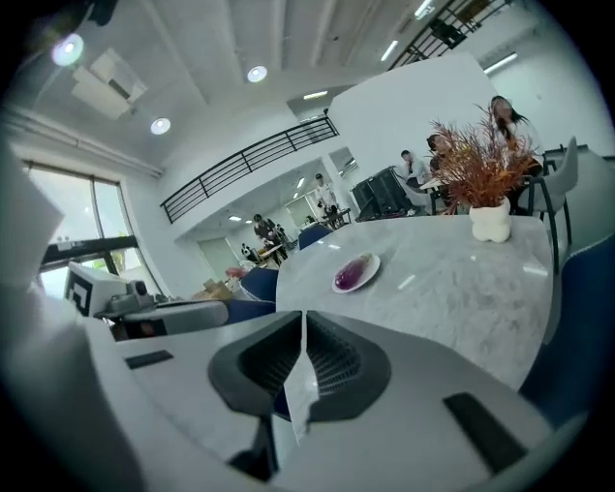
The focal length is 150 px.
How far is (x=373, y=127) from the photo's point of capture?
2714 mm

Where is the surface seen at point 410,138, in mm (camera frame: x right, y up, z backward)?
(2019, 2092, -2135)

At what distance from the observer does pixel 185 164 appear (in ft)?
11.30

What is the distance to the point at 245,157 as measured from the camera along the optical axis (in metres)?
3.75

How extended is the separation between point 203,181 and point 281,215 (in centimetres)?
425.5

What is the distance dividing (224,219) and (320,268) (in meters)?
5.34

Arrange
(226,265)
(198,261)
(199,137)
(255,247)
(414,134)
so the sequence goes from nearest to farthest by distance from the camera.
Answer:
(414,134)
(199,137)
(198,261)
(226,265)
(255,247)

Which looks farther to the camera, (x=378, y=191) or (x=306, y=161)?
(x=306, y=161)

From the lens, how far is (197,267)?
170.04 inches

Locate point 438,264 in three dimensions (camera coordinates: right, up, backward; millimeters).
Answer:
(292, -44, -264)

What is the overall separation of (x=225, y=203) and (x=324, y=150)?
332.3cm

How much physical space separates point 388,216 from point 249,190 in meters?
3.67

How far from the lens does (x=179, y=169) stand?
11.257 ft

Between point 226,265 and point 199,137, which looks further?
point 226,265

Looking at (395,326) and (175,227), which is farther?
(175,227)

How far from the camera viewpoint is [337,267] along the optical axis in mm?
542

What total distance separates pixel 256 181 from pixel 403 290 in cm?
432.8

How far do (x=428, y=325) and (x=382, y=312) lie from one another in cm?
9.1

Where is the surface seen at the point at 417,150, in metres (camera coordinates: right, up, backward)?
(2.150, 1.846, -2.142)

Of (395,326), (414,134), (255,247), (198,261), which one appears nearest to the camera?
(395,326)

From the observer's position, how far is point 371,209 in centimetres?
255.1

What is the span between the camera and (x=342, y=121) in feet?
11.30

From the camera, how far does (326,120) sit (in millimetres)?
3933
